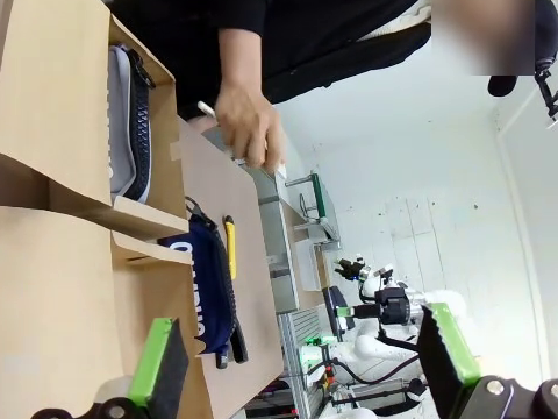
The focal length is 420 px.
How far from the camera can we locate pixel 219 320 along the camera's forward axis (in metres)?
0.66

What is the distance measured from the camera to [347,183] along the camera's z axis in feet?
11.61

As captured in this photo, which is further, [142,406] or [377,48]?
[377,48]

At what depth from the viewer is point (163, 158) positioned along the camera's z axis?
22.66 inches

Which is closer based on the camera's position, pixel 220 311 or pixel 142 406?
pixel 142 406

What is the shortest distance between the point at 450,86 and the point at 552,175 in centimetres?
104.7

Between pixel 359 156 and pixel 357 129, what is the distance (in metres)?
0.24

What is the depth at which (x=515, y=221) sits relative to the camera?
3.20 metres

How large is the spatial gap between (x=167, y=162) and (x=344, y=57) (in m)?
0.42

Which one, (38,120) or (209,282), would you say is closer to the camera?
(38,120)

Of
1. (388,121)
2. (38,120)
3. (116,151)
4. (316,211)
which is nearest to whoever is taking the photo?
(38,120)

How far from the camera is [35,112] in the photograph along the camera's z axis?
0.843 feet

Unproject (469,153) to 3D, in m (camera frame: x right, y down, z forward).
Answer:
(1.663, -0.495, 3.418)

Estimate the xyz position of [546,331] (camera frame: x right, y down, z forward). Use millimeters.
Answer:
(2167, 980, 2833)

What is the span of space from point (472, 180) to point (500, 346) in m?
1.41

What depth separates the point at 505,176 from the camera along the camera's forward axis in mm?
3314

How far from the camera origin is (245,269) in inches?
40.95

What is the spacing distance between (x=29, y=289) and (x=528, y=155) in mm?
3509

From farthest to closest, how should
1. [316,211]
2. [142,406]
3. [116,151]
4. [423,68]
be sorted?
[423,68]
[316,211]
[116,151]
[142,406]

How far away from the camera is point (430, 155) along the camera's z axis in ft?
11.39

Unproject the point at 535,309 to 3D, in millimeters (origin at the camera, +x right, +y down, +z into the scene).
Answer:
(2112, 817, 2966)

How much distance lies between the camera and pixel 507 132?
127.93 inches

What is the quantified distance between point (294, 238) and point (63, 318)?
184.8 centimetres
